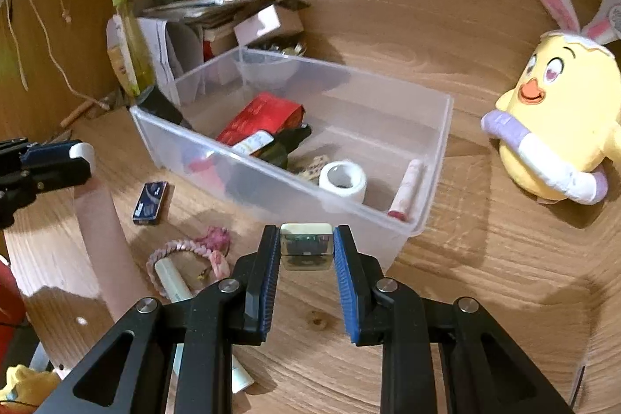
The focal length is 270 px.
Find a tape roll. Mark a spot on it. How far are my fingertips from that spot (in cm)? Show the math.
Where the fingertips would meet: at (305, 242), depth ≈ 12.9 cm
Tape roll: at (344, 178), depth ≈ 22.0 cm
Ahead = object depth − fingertip depth = 22.0 − 12.9 = 9.1 cm
Right of the fingertips ≈ 3.2 cm
Down from the fingertips ≈ -2.8 cm
Straight-line distance = √(ahead² + right² + down²) = √(9.1² + 3.2² + (-2.8)²) = 10.0 cm
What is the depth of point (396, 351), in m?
0.048
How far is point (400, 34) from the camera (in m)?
0.312
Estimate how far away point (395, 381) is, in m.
0.040
